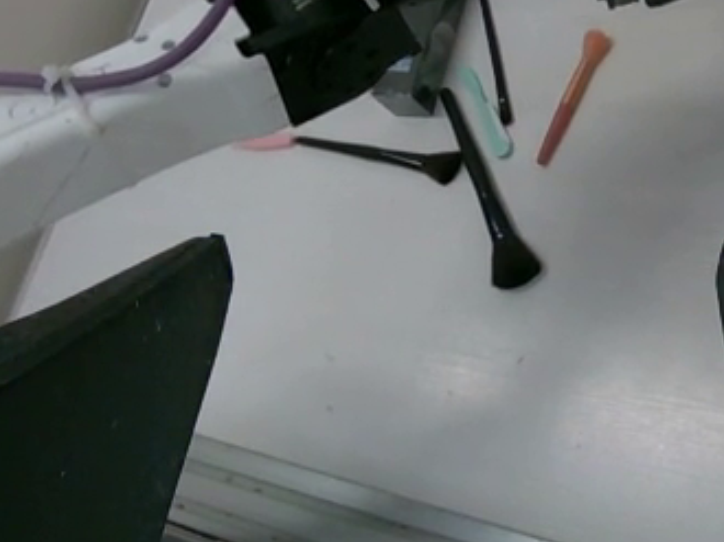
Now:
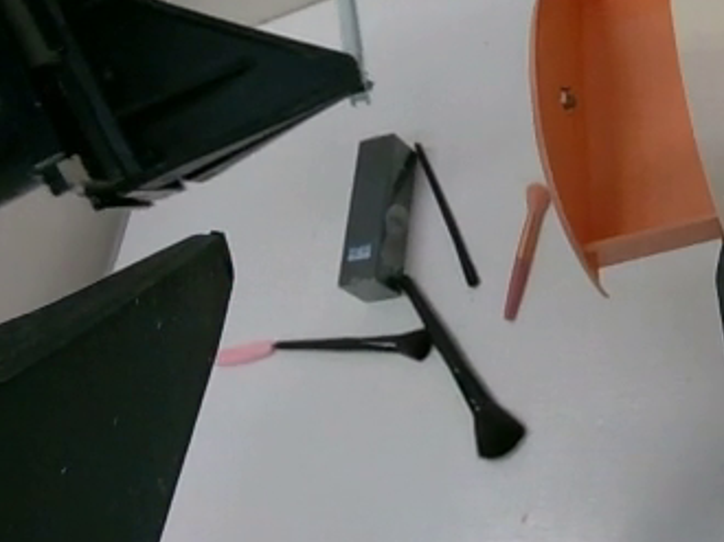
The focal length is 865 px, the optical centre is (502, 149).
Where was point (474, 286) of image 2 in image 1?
[507, 124]
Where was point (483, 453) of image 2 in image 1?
[496, 282]
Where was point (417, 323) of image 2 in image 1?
[450, 143]
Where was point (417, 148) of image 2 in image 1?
out of view
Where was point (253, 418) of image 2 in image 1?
[263, 204]
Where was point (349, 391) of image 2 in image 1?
[365, 199]
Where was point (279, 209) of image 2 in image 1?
hidden
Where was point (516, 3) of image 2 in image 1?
out of view
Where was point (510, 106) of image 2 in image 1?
out of view
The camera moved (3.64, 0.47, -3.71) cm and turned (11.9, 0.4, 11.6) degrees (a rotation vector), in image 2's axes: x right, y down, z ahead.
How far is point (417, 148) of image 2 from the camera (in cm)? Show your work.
Same point in image 1: out of view, so can't triangulate
Depth: about 82.9 cm
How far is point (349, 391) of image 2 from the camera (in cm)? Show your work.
Same point in image 1: (365, 199)
Lens distortion: small
With the camera's turn undone = (365, 199) rotated by (-11.9, -0.4, -11.6) degrees = (386, 412)
Parallax in x = 386 - 349 = 37 px
Pixels from centre = 386 - 502 = -116 px
Depth = (focal length * move right - pixels from centre * move ahead) / parallax = (865 * 3.64 - (-116) * (-3.71)) / 37 = (3148.6 - 430.36) / 37 = 2718.24 / 37 = 73.5 cm
